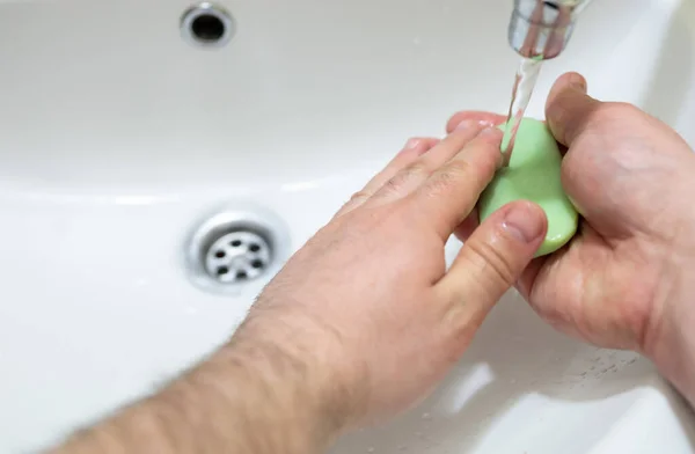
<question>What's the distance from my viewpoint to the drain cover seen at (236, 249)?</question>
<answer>733 mm.</answer>
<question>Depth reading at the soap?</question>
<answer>613 mm.</answer>
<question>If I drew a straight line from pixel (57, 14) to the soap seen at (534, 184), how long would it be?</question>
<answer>292 mm.</answer>
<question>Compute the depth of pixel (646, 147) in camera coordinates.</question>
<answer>591 mm.</answer>
